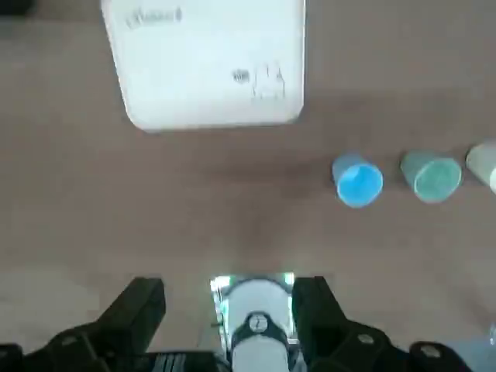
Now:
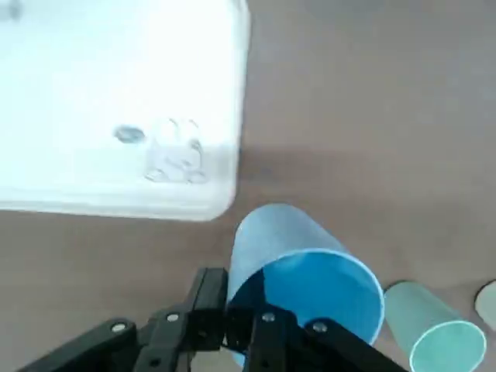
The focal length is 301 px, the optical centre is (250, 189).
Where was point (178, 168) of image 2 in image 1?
[269, 92]
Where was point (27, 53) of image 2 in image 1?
[185, 37]
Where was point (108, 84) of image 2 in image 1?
[228, 47]
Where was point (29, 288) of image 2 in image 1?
[191, 174]
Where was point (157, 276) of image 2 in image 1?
[261, 160]
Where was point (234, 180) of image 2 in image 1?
[302, 95]
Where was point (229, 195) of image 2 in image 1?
[300, 105]
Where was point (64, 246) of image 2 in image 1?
[209, 147]
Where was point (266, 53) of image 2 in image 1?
[317, 13]
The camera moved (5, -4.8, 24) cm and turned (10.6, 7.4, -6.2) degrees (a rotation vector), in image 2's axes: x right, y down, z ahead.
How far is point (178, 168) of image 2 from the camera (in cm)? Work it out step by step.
In image 1: (269, 92)
Lens distortion: small
Without the rotation = (269, 92) rotated by (-10.6, -7.4, 6.2) degrees = (237, 151)
Shift in x = 237 - 178 = 59 px
Pixels from centre = 237 - 250 = -13 px
Depth = (focal length * move right - pixels from centre * move ahead) / shift = (301 * 5 - (-13) * 24) / 59 = (1505 - (-312)) / 59 = 1817 / 59 = 30.8 cm
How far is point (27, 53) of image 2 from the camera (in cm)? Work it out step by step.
In image 1: (185, 37)
Lens distortion: small
Without the rotation = (185, 37) rotated by (-10.6, -7.4, 6.2) degrees = (163, 90)
Shift in x = 163 - 27 = 136 px
Pixels from centre = 163 - 250 = -87 px
Depth = (focal length * move right - pixels from centre * move ahead) / shift = (301 * 5 - (-87) * 24) / 136 = (1505 - (-2088)) / 136 = 3593 / 136 = 26.4 cm
